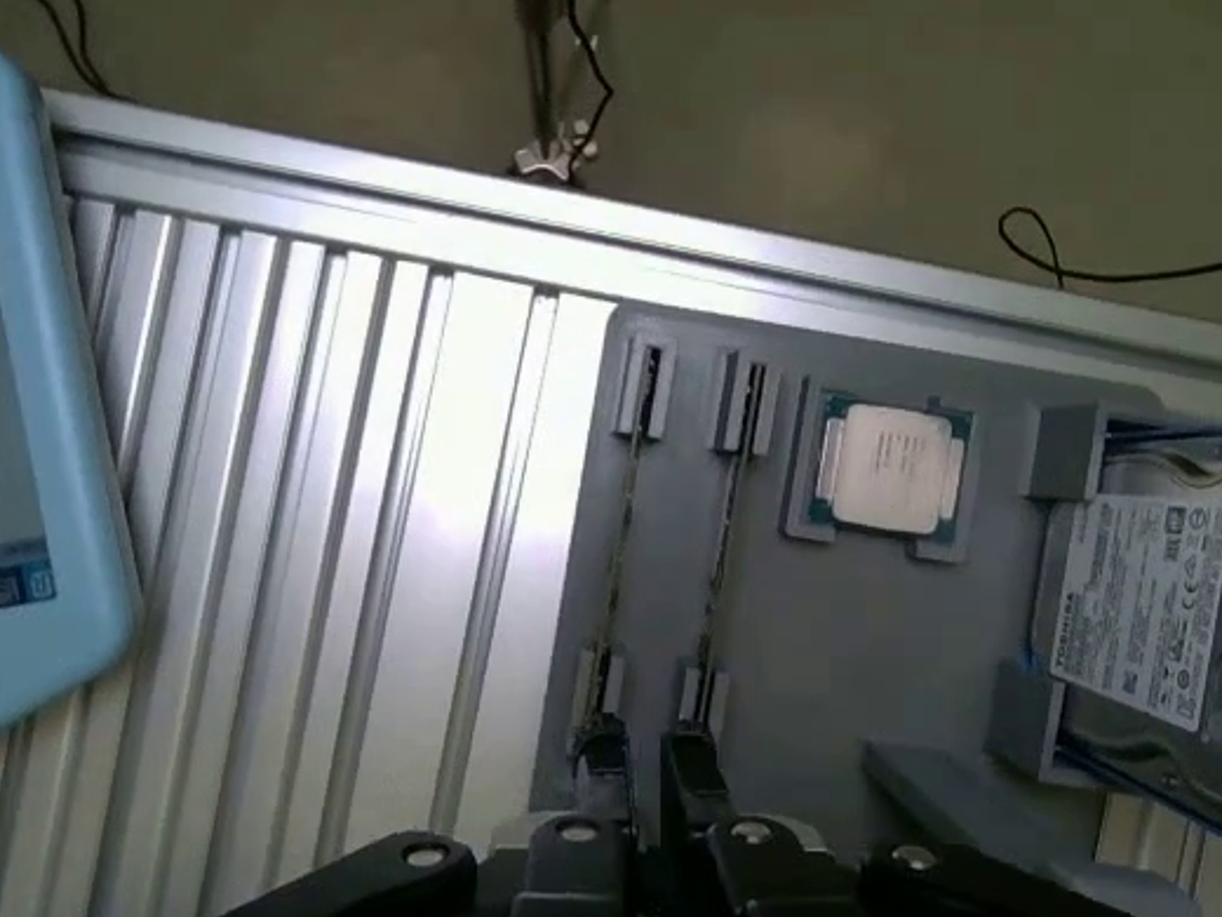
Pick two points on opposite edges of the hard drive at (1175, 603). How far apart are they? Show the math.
Actual span: about 10.4 cm
Edge pixels: (1175, 436), (1175, 802)
Apparent span = 802 - 436 = 366 px
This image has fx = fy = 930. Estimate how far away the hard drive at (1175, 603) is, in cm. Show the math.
Distance from the camera = focal length * actual span / apparent span = 930 * 10.4 / 366 = 26.4 cm
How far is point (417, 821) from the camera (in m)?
0.34
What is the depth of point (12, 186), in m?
0.29
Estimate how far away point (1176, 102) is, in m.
1.19
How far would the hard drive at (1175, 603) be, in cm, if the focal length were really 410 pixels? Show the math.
Distance from the camera = focal length * actual span / apparent span = 410 * 10.4 / 366 = 11.7 cm
